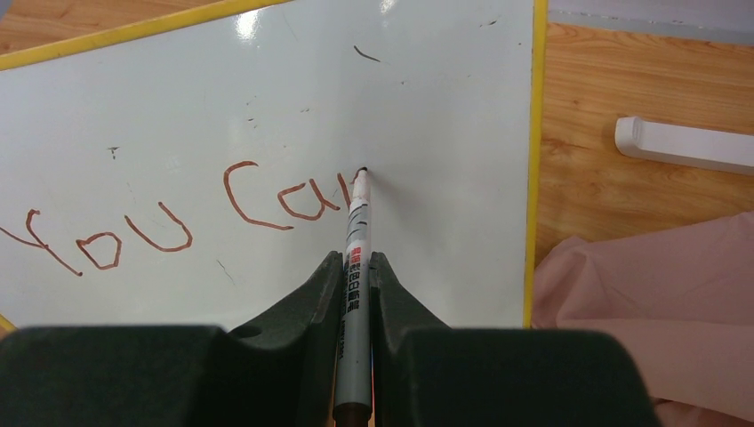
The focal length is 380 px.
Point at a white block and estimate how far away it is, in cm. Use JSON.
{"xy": [684, 146], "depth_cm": 33.9}
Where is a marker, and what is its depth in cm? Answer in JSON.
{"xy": [356, 408], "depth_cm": 8.7}
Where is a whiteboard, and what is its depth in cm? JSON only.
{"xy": [281, 95], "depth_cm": 17.8}
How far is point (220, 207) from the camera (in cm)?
20.9
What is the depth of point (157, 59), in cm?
16.6
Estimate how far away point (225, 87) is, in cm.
17.5
